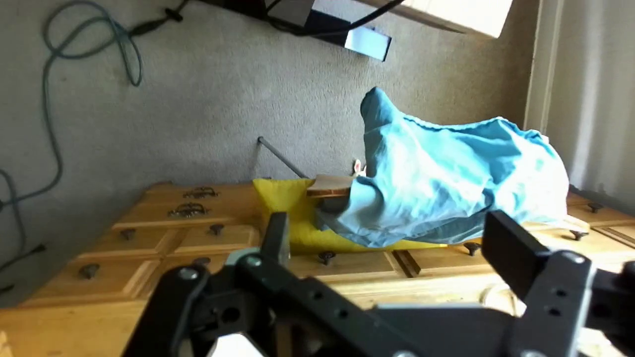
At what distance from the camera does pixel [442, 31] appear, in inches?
42.3 inches.
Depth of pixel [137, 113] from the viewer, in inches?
Around 37.2 inches.
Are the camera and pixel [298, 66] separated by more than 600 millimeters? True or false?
True.
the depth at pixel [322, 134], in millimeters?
Approximately 1092 millimeters.
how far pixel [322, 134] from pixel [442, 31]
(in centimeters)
Somewhere around 46.5 centimeters.
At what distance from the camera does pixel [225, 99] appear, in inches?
Somewhere near 38.9 inches.
